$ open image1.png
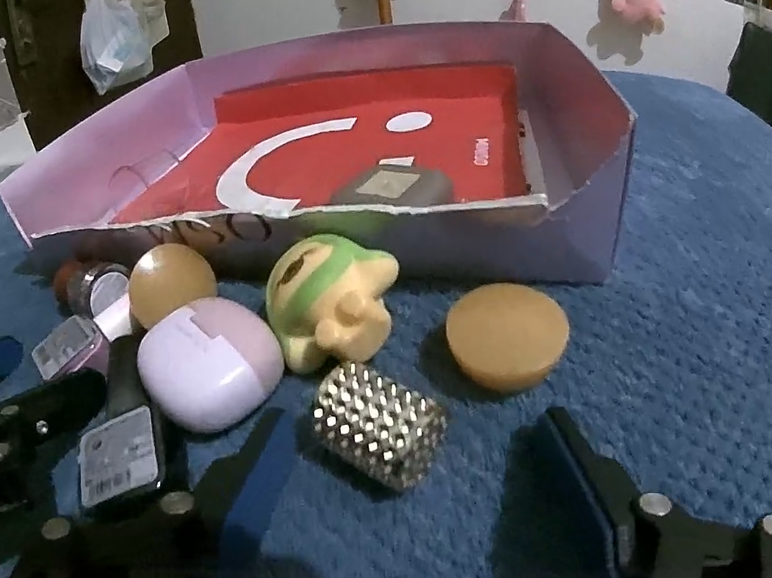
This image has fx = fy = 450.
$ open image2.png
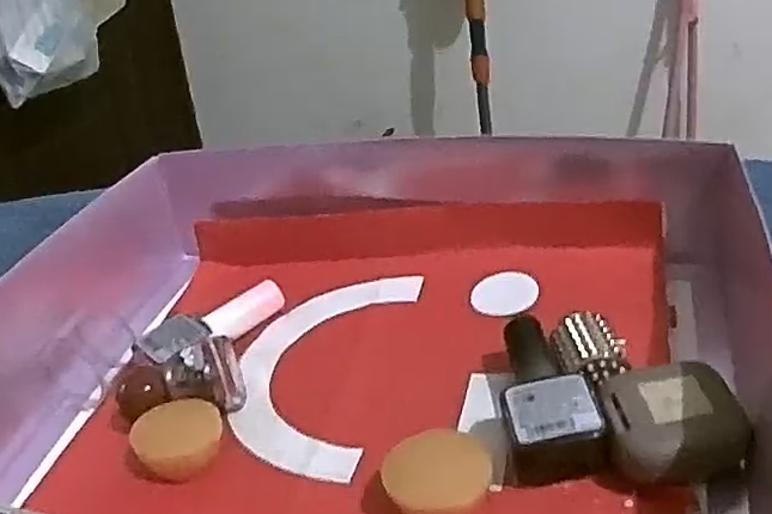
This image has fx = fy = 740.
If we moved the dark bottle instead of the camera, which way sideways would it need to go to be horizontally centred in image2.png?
left
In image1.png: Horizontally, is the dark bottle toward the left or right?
left
